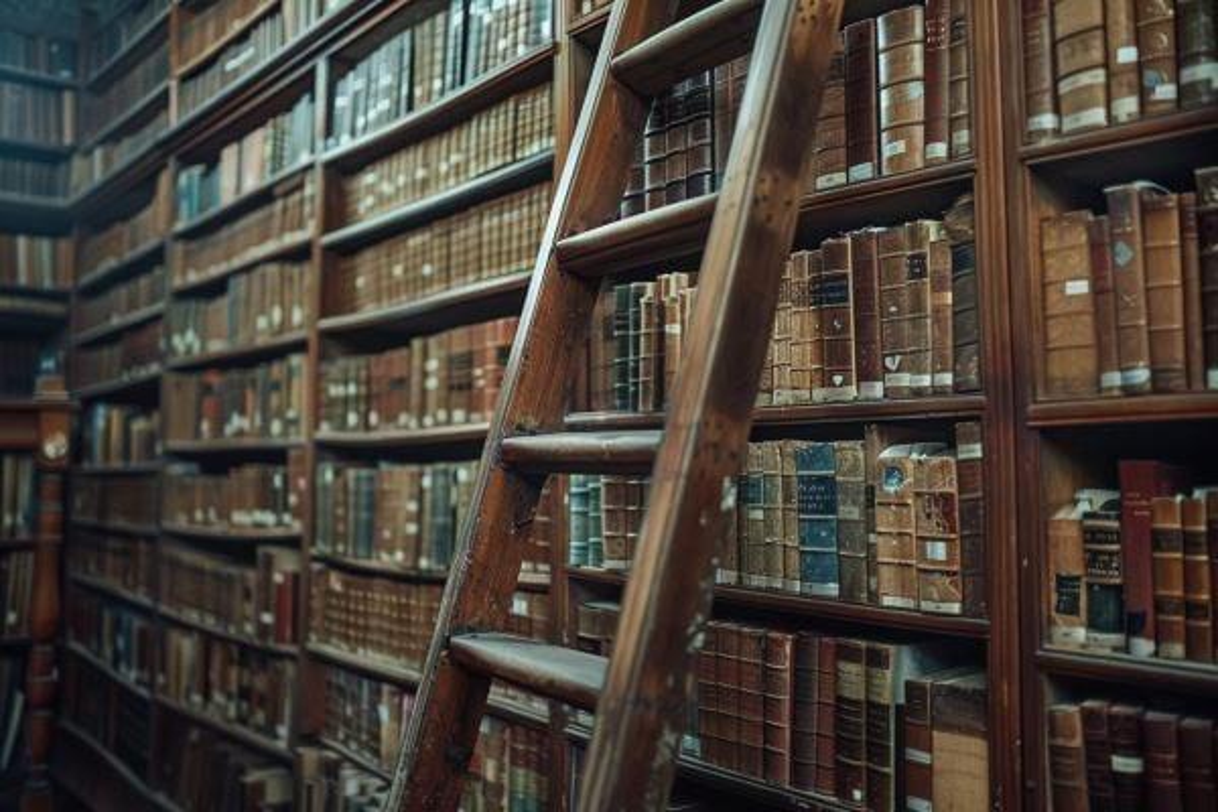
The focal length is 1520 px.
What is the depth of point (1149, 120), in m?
2.01
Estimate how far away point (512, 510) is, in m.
2.06
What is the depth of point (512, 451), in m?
2.03
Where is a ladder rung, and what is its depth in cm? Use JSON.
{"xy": [583, 451], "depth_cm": 191.2}
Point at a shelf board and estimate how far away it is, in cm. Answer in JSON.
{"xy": [819, 607], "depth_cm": 232.4}
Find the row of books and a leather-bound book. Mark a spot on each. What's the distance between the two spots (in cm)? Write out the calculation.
Row of books: pixel (819, 325), depth ≈ 235.2 cm
Leather-bound book: pixel (1129, 287), depth ≈ 202.7 cm
Difference in the image plane ≈ 37.1 cm
Depth difference = 235.2 − 202.7 = 32.5 cm
Total distance = √(difference in the image plane² + depth difference²) = √(37.1² + 32.5²) = 49.3 cm
